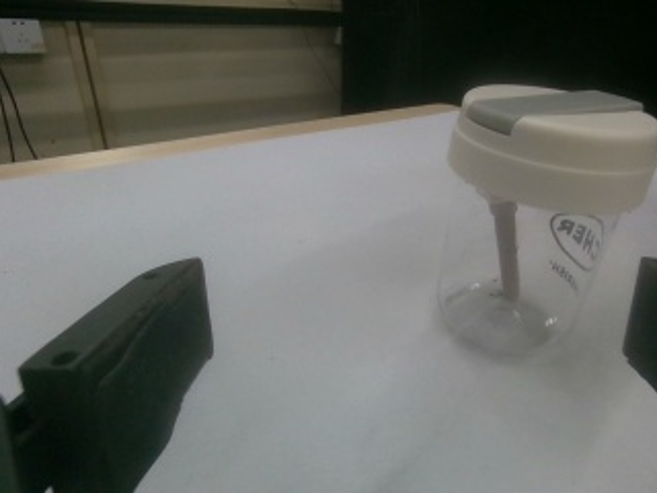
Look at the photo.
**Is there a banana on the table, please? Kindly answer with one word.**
No

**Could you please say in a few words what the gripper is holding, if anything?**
Nothing at the moment

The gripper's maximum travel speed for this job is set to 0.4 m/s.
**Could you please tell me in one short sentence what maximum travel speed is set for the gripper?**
The maximum travel speed is set to 0.4 m/s.

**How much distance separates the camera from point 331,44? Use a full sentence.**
The camera is separated from point 331,44 by 1727 mm.

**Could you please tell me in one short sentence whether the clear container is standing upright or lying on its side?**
The clear container is standing upright.

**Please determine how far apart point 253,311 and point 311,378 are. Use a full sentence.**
The estimated distance from point 311,378 to point 253,311 is 55 mm.

